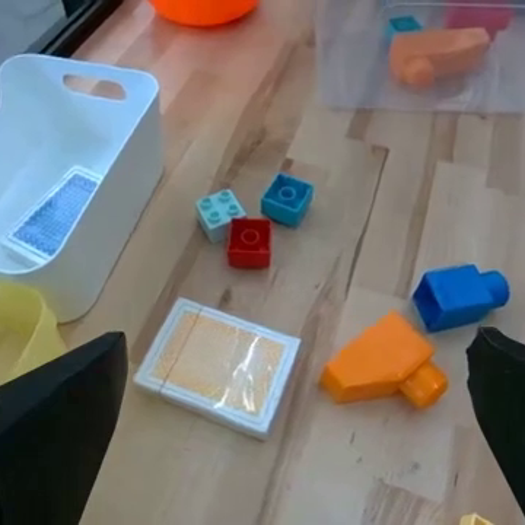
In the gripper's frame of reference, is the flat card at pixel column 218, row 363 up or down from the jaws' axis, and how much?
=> 4 in down
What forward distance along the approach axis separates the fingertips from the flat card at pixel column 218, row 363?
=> Approximately 7 in
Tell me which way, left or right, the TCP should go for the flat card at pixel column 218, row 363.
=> Left
